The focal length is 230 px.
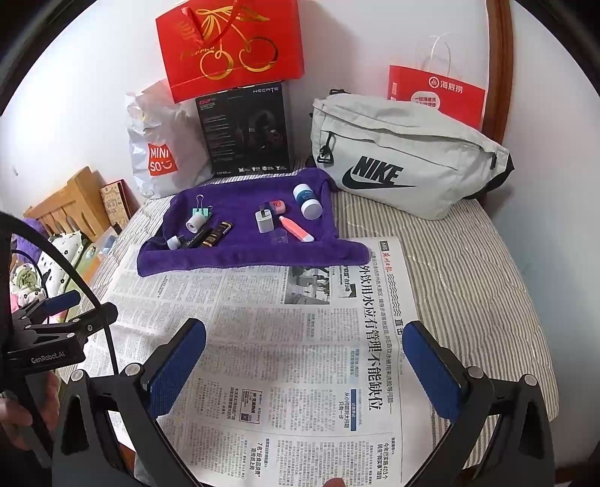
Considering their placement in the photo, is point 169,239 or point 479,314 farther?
point 169,239

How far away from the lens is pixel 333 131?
1.319 feet

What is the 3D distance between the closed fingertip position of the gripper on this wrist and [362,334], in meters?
0.16

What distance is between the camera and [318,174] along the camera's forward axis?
45.4cm

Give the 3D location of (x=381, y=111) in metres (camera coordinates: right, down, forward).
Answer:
(0.146, -0.273, 0.360)

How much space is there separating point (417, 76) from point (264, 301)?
53.0 centimetres

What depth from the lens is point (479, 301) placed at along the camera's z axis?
0.892 ft

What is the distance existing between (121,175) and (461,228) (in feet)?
3.67

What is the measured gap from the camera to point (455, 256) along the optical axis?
336 mm

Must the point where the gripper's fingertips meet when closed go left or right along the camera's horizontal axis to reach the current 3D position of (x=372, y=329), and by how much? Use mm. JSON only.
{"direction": "right", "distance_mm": 81}

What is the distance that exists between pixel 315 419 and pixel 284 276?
20.3cm

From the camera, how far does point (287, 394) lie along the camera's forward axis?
21.9cm

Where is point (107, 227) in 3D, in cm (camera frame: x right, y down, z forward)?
(-88.7, -12.1, 74.7)

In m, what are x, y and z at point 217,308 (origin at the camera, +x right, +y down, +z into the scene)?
(-0.123, 0.075, 0.303)

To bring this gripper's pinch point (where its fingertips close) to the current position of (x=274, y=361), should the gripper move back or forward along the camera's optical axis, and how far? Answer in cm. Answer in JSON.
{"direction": "forward", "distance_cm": 11.6}

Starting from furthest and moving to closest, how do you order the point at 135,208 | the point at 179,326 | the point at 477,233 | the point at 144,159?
1. the point at 135,208
2. the point at 144,159
3. the point at 477,233
4. the point at 179,326

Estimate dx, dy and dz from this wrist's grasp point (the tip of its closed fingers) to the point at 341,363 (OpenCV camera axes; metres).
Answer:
(0.041, 0.086, 0.108)

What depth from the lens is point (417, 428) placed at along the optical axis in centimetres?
17.5

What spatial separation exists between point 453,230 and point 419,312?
0.696 feet

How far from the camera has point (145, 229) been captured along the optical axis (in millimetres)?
460

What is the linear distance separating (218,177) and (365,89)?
0.45 meters

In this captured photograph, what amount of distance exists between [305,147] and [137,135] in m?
0.45

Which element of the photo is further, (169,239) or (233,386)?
(169,239)

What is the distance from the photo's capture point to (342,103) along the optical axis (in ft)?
1.23

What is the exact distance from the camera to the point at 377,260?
336mm

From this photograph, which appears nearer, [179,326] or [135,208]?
[179,326]

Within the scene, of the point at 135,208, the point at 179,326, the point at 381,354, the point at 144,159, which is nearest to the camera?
the point at 381,354
